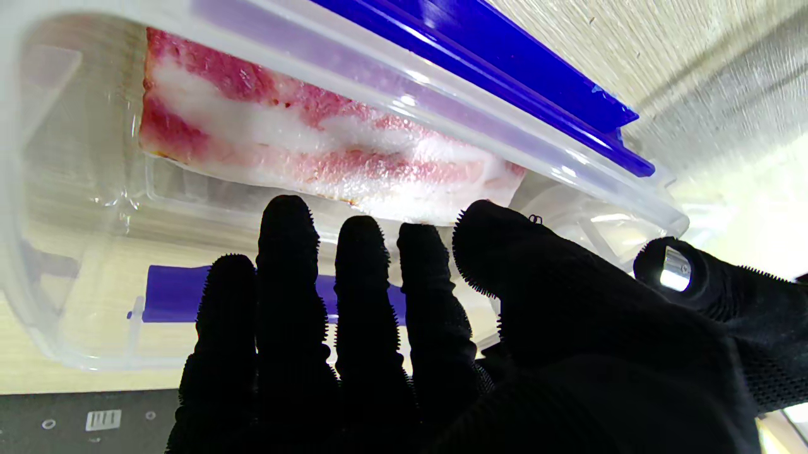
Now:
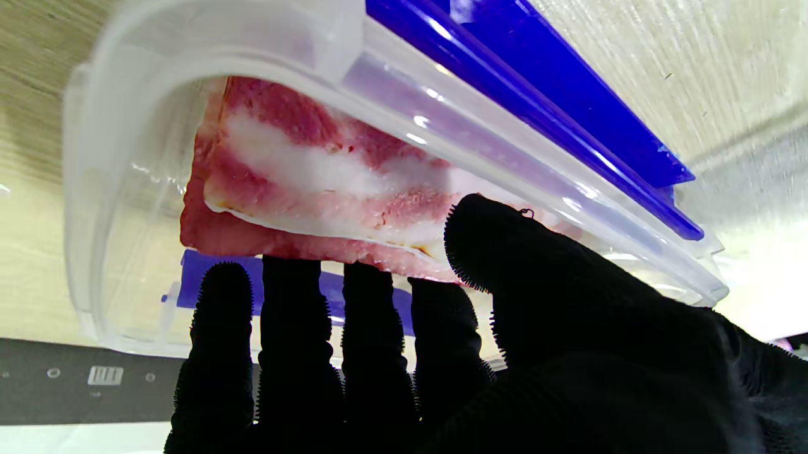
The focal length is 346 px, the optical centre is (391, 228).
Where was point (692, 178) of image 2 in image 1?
[635, 117]
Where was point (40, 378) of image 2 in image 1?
[35, 430]
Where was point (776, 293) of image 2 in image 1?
[762, 237]
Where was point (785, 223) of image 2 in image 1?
[750, 160]
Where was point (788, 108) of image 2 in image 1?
[719, 38]
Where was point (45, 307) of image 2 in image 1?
[28, 354]
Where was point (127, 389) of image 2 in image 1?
[127, 430]
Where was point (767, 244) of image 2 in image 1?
[738, 185]
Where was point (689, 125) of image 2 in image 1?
[626, 69]
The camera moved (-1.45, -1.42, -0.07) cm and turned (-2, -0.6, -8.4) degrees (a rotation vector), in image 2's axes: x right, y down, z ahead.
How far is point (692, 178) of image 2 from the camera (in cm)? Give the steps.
In image 1: (635, 117)
Lens distortion: small
Without the rotation = (635, 117) rotated by (2, 0.6, 8.4) degrees = (658, 141)
Parallax in y = 141 - 178 = -37 px
Pixels from centre = 141 - 228 = -87 px
Depth = (focal length · move down - pixels from centre · move ahead) / parallax = (346 · (-1.42) - (-87) · (-0.07)) / (-37) = (-491.32 - 6.09) / (-37) = -497.41 / (-37) = 13.4 cm
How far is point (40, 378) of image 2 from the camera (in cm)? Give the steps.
In image 1: (35, 430)
Lens distortion: too large to triangulate
Estimated depth ≈ 29.8 cm
